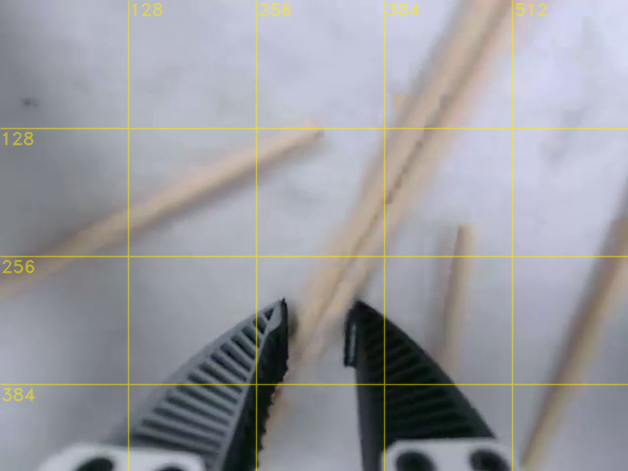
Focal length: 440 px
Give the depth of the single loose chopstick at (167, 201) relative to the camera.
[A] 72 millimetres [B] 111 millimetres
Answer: [B]
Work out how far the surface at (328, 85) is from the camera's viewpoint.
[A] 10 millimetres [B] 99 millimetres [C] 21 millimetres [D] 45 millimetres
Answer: [B]
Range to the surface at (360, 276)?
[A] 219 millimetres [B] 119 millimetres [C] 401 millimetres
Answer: [B]
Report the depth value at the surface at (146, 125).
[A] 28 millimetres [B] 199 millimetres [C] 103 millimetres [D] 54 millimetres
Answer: [C]
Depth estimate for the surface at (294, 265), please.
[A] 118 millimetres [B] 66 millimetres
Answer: [A]
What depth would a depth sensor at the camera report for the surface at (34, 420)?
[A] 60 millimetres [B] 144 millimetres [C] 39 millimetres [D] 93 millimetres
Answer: [B]
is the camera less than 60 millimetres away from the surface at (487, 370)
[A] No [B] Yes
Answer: [A]
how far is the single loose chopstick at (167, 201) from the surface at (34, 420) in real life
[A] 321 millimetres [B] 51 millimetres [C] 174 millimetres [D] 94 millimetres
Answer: [D]
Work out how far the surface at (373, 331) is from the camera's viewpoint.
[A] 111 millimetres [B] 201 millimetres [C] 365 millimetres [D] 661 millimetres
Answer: [A]
